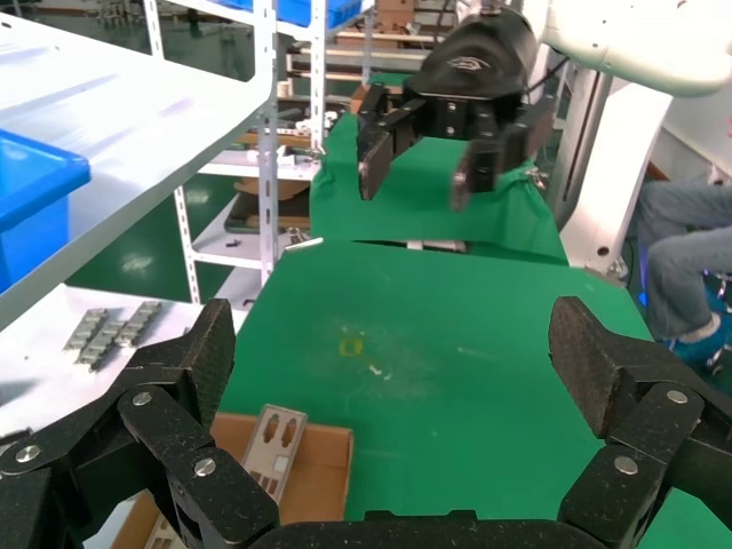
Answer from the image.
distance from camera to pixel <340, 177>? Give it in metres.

1.368m.

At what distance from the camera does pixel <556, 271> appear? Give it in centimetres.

88.6cm.

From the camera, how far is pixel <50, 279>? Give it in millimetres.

328mm.

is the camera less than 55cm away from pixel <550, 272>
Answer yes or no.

No.

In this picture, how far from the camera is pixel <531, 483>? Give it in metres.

0.525m.

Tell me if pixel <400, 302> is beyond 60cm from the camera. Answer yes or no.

Yes.

